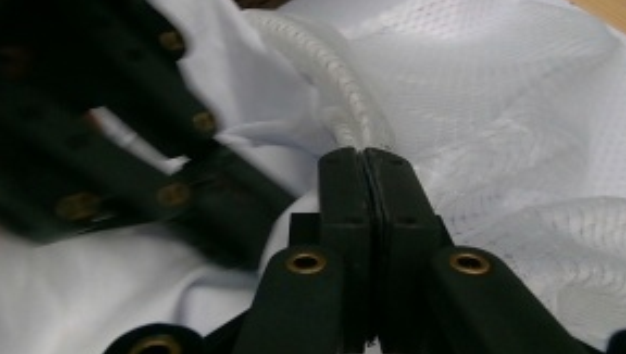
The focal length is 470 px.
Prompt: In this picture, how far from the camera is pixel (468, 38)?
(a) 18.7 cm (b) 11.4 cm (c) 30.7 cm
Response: (c)

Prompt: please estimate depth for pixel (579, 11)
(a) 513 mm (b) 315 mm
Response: (b)

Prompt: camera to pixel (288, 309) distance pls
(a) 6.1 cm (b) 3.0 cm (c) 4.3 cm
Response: (a)

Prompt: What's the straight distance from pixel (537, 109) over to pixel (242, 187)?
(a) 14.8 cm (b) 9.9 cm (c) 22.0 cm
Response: (c)

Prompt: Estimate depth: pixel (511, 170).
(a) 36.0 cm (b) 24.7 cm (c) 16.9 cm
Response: (b)

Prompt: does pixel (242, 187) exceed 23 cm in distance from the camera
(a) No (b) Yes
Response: (a)

